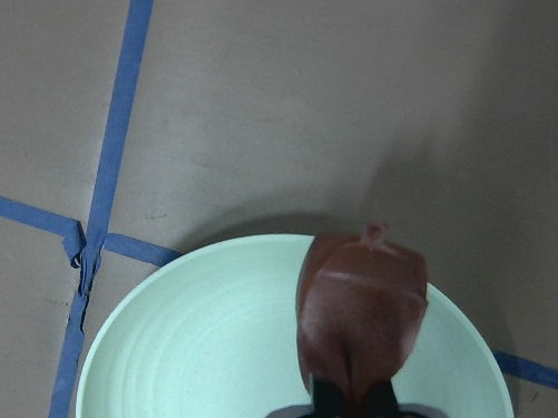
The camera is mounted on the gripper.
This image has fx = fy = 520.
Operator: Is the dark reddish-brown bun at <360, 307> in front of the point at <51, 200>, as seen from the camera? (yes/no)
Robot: yes
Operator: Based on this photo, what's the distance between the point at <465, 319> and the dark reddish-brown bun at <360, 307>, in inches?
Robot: ~3 inches
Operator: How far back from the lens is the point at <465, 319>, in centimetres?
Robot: ~21 centimetres
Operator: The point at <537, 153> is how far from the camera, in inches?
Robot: ~9 inches
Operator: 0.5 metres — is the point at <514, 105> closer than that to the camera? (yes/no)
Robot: yes
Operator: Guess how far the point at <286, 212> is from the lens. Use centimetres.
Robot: ~24 centimetres
